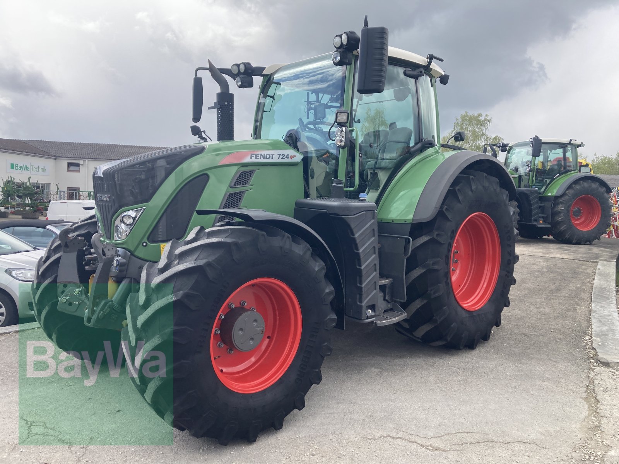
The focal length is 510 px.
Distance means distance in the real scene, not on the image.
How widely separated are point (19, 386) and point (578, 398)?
13.3 feet

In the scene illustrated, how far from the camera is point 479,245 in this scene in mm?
4949

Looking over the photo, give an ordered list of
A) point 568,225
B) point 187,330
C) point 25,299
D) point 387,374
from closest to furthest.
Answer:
point 187,330 < point 387,374 < point 25,299 < point 568,225

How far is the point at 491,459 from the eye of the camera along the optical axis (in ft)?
9.20

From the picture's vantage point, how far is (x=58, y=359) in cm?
431

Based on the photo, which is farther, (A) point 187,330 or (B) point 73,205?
(B) point 73,205

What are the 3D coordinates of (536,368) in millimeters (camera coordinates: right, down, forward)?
(1865, 1126, 4164)

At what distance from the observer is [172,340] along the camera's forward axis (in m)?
2.64

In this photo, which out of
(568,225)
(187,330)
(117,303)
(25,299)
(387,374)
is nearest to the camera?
(187,330)

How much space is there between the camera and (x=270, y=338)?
3295 millimetres

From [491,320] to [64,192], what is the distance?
4572cm

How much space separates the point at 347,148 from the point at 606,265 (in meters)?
7.52

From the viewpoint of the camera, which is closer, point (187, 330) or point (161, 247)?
point (187, 330)

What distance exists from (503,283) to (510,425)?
6.30 feet

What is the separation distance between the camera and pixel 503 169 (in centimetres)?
492

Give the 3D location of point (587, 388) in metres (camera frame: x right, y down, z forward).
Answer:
(2.08, 1.17, 3.78)

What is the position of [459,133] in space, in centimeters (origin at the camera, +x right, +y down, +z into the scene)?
(159, -105, 536)

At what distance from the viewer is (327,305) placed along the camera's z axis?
326 cm

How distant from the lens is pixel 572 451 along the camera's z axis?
114 inches

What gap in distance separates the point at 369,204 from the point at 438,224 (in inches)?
30.6

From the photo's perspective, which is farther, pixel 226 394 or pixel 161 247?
pixel 161 247

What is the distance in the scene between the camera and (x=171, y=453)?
2.84 m

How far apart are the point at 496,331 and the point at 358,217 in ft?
8.14
